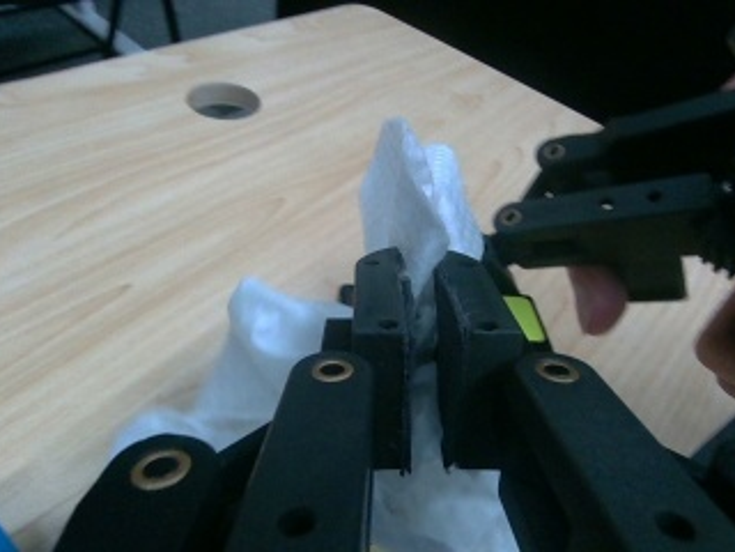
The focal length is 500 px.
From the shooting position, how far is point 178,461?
0.060m

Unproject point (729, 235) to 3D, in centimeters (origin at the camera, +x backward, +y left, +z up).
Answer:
(-10.9, -8.0, 0.9)

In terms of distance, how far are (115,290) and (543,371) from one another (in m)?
0.208

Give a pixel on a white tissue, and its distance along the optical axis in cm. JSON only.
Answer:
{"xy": [412, 208], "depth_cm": 10.0}

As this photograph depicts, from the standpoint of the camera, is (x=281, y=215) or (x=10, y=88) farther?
(x=10, y=88)

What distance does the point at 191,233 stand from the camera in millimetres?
258

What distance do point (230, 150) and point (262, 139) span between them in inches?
0.96

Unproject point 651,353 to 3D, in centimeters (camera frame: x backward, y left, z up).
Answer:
(-25.9, -14.9, -4.0)

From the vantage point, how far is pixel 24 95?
311 millimetres

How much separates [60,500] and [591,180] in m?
0.194

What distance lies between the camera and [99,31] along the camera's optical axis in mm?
1482

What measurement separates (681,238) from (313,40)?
399 millimetres

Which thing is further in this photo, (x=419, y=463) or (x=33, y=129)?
(x=33, y=129)

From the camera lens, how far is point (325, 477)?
53mm

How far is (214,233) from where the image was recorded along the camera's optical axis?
26.1 centimetres

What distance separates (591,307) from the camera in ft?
0.441

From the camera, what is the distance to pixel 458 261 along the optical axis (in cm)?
9.8

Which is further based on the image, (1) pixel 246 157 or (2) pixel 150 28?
(2) pixel 150 28
